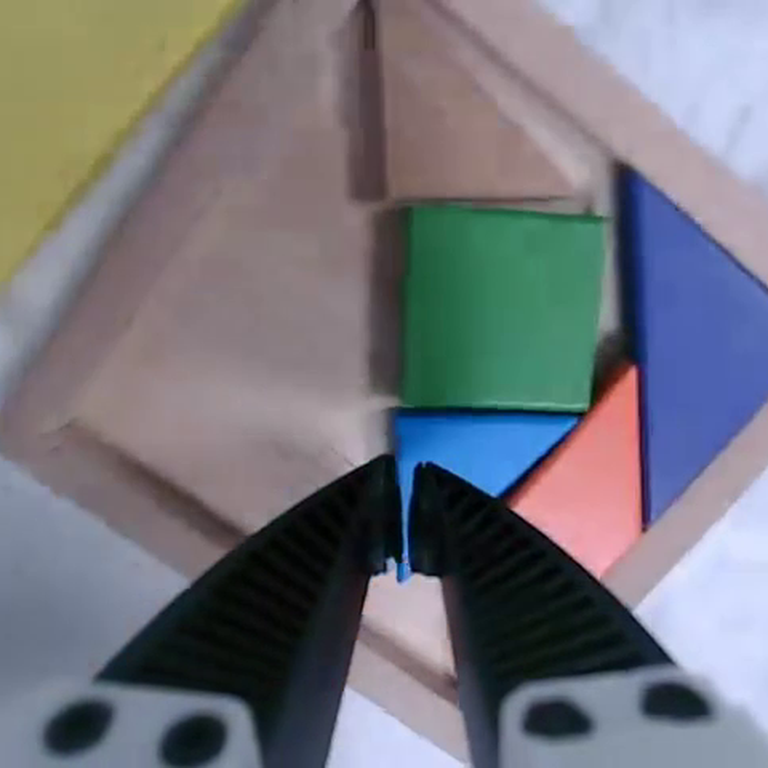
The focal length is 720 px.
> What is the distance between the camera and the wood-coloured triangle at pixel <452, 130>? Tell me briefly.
Estimated at 12.8 cm.
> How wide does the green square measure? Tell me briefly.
Looks like 3.4 cm.
